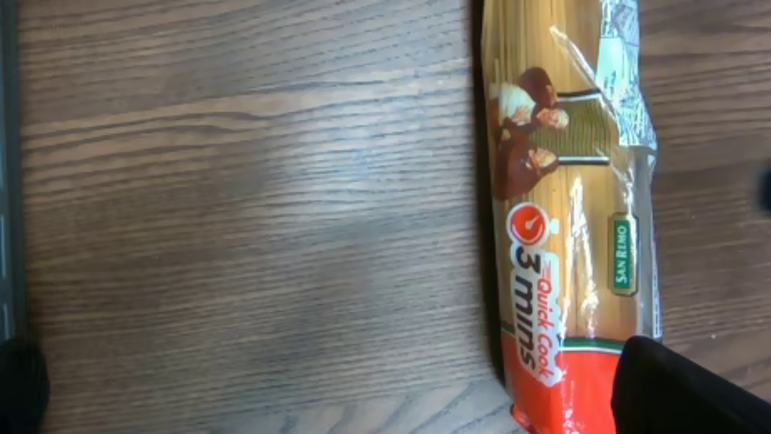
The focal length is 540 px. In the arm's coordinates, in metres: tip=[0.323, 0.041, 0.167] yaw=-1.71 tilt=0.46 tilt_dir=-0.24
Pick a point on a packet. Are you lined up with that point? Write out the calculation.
Packet: at (569, 174)
Going straight down, the gripper lands at: (301, 244)
Gap right in the image ~ 0.110 m
Gap up in the image ~ 0.036 m
Image right, in the arm's axes = (cos(yaw), sin(yaw)) = (cos(-1.71), sin(-1.71)) = (-0.139, -0.990)
Image up, in the arm's axes = (-sin(yaw), cos(yaw)) = (0.990, -0.139)
Move = gap right * image right + gap up * image up = 0.110 * (-0.139, -0.990) + 0.036 * (0.990, -0.139) = (0.020, -0.114) m
Goal = tip + move = (0.323, 0.041) + (0.020, -0.114) = (0.343, -0.073) m
Length of the move = sqrt(0.020**2 + (-0.114)**2) = 0.116 m
Lined up (within 0.02 m)? 0.116 >= 0.02, so no
